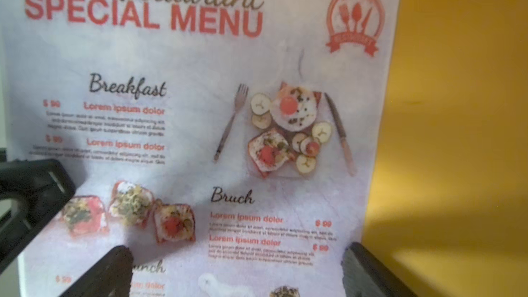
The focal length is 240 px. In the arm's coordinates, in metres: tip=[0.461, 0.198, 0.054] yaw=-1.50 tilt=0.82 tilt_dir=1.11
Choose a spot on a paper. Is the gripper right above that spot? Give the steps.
Paper: at (150, 46)
Spot straight below the gripper: (246, 258)
Error right in the image ≈ -0.023 m
Error up in the image ≈ 0.079 m
Image right, in the arm's axes = (cos(yaw), sin(yaw)) = (cos(-1.50), sin(-1.50)) = (0.071, -0.997)
Image up, in the arm's axes = (-sin(yaw), cos(yaw)) = (0.997, 0.071)
Move = error right * image right + error up * image up = -0.023 * (0.071, -0.997) + 0.079 * (0.997, 0.071) = (0.077, 0.029) m
Target = tip + move = (0.461, 0.198) + (0.077, 0.029) = (0.538, 0.227) m
Distance to move = sqrt(0.077^2 + 0.029^2) = 0.082 m
Lined up (within 0.02 m)? 0.082 >= 0.02, so no
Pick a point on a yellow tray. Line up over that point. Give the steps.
Yellow tray: at (476, 215)
Spot straight below the gripper: (246, 258)
Error right in the image ≈ 0.067 m
Error up in the image ≈ 0.027 m
Image right, in the arm's axes = (cos(yaw), sin(yaw)) = (cos(-1.50), sin(-1.50)) = (0.071, -0.997)
Image up, in the arm's axes = (-sin(yaw), cos(yaw)) = (0.997, 0.071)
Move = error right * image right + error up * image up = 0.067 * (0.071, -0.997) + 0.027 * (0.997, 0.071) = (0.032, -0.065) m
Target = tip + move = (0.461, 0.198) + (0.032, -0.065) = (0.493, 0.133) m
Distance to move = sqrt(0.032^2 + (-0.065)^2) = 0.072 m
Lined up before moving (within 0.02 m)? 0.072 >= 0.02, so no
